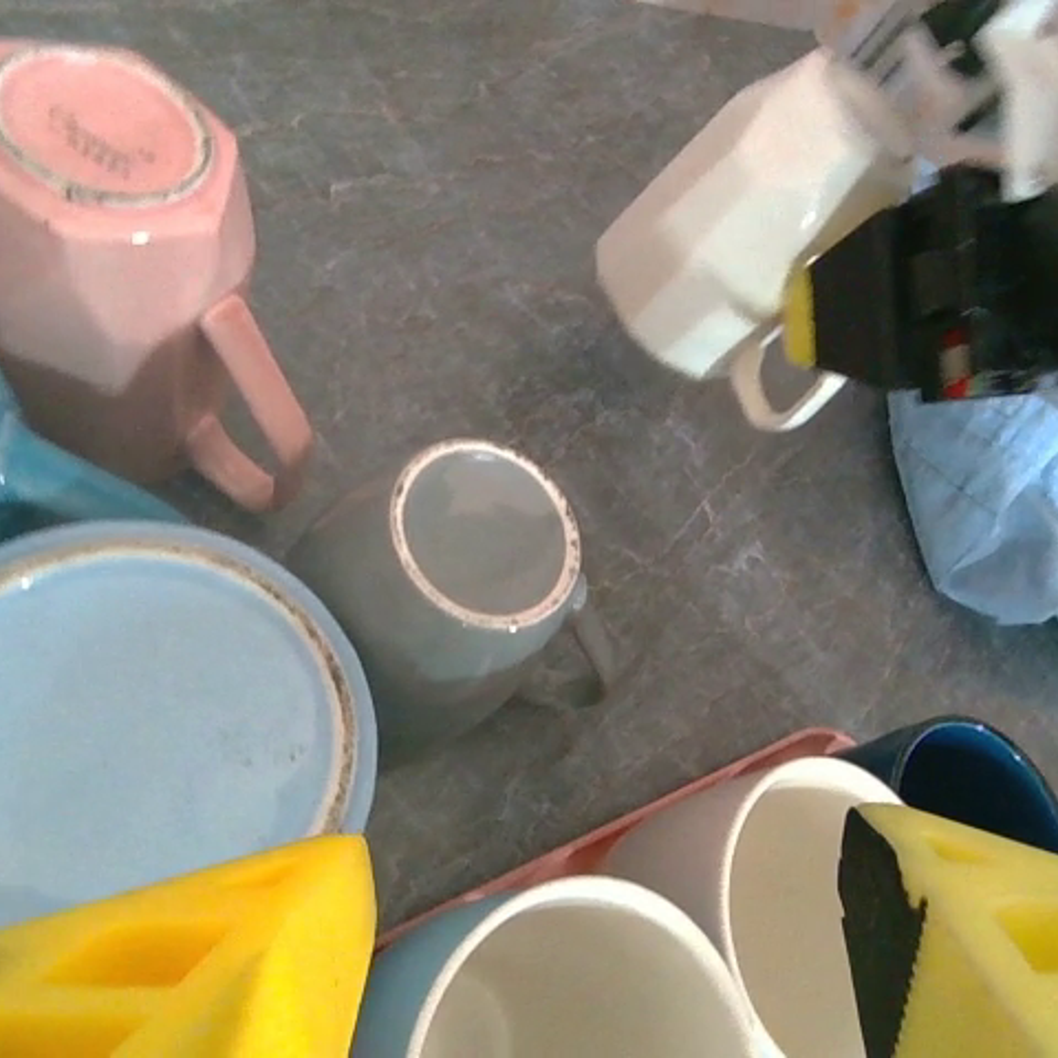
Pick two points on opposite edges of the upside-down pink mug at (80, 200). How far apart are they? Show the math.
Actual span ~ 12.7 cm
Endpoints: (40, 43), (153, 483)
Apparent span = sqrt((153 - 40)**2 + (483 - 43)**2) = 454 px
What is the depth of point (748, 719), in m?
0.367
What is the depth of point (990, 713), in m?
0.448
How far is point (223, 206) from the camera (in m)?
0.212
